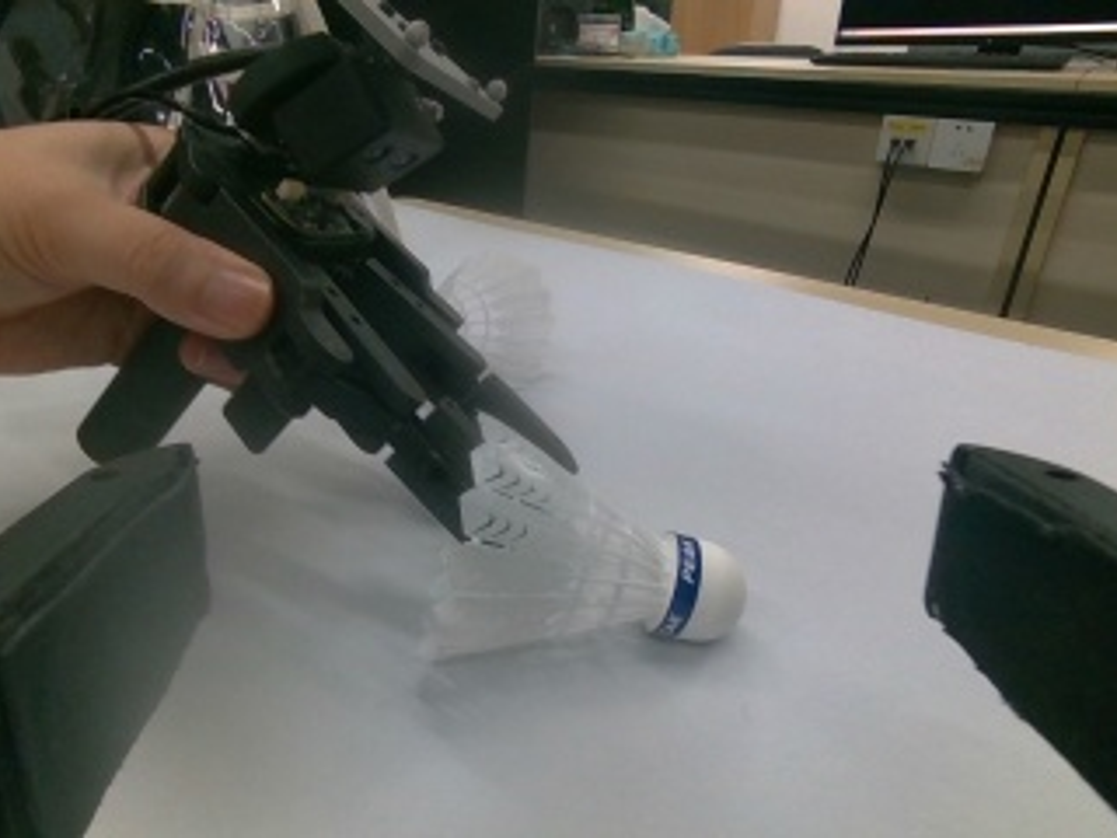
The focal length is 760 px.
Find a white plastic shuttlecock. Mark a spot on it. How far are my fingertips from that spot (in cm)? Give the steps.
Where the fingertips would meet: pixel (557, 462), depth ≈ 11.2 cm
White plastic shuttlecock: pixel (497, 291), depth ≈ 32.8 cm
Ahead = object depth - fingertip depth = 32.8 - 11.2 = 21.6 cm
Right of the fingertips ≈ -0.9 cm
Down from the fingertips ≈ -6.1 cm
Distance = sqrt(ahead^2 + right^2 + down^2) = sqrt(21.6^2 + (-0.9)^2 + (-6.1)^2) = 22.5 cm
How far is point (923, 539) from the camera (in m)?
0.23
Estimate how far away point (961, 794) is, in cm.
15.6
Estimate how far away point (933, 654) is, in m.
0.19
